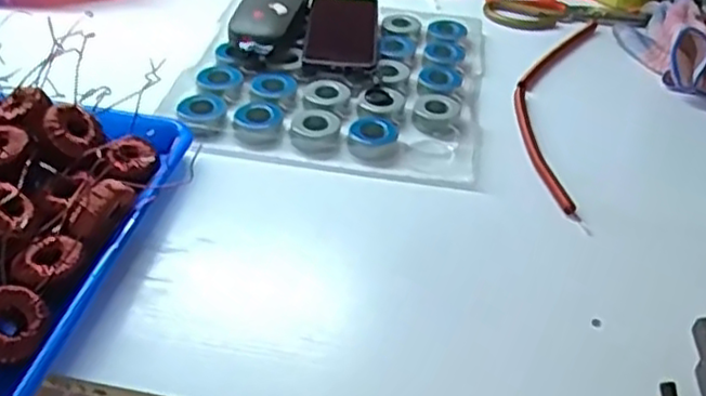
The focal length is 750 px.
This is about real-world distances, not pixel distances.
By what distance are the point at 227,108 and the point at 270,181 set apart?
11.8cm

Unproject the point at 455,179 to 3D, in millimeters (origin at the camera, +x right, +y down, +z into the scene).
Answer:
(91, -17, 666)

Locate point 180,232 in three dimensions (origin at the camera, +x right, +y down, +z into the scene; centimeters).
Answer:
(-14.1, 2.8, 61.5)

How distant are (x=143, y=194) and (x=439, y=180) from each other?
0.254 metres

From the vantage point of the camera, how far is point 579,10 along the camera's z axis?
91.5cm

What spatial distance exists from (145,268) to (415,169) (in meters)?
0.249

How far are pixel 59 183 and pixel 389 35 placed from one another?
1.309 ft

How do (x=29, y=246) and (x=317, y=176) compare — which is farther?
(x=317, y=176)

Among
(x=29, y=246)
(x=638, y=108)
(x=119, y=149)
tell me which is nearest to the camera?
(x=29, y=246)

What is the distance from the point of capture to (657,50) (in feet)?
2.738

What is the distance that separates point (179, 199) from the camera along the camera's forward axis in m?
0.612

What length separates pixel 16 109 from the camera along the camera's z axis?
24.57 inches

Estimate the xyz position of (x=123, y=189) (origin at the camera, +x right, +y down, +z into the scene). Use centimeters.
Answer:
(-17.1, -0.6, 56.1)

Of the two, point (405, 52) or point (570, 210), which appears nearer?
point (570, 210)

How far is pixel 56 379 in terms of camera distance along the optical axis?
0.494 metres

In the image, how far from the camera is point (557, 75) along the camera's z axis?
801 millimetres

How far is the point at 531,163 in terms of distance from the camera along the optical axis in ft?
2.207

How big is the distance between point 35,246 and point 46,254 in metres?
0.011

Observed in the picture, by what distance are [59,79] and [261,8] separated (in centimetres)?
21.8

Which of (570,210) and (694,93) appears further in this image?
(694,93)

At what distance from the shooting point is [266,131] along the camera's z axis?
2.261 ft

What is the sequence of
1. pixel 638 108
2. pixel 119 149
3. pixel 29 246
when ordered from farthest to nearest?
pixel 638 108, pixel 119 149, pixel 29 246

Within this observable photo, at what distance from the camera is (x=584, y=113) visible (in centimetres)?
75.2
